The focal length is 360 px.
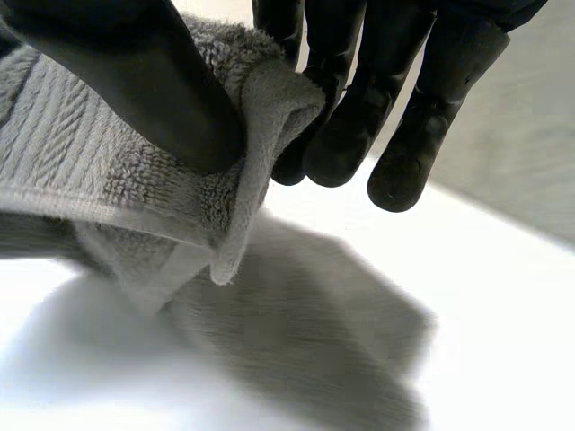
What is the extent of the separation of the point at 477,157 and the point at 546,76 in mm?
151

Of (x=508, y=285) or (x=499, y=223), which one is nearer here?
(x=508, y=285)

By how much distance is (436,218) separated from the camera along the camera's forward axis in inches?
21.57

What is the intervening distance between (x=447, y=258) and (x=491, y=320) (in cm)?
10.4

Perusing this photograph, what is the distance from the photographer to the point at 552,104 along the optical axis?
532 millimetres

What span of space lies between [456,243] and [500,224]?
162 millimetres

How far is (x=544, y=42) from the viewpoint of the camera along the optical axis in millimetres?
523

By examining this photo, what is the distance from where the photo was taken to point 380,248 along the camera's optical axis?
421 mm

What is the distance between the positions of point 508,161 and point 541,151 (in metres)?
0.046

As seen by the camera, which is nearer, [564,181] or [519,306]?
[519,306]

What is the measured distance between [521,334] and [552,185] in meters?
0.329

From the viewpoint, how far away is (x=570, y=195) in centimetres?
54.0

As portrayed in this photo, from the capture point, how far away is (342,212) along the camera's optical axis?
0.474 meters

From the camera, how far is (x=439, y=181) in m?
0.671

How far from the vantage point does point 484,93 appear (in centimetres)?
58.9

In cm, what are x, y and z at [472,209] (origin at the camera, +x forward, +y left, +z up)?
(61.5, -32.8, 0.5)

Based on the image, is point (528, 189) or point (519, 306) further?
point (528, 189)

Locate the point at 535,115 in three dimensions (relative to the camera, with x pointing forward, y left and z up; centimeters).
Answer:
(55.0, -39.3, 15.3)

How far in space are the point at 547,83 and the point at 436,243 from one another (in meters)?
0.314

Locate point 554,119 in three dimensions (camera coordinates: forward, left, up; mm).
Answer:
(534, -412, 141)

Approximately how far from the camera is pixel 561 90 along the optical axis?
522 millimetres
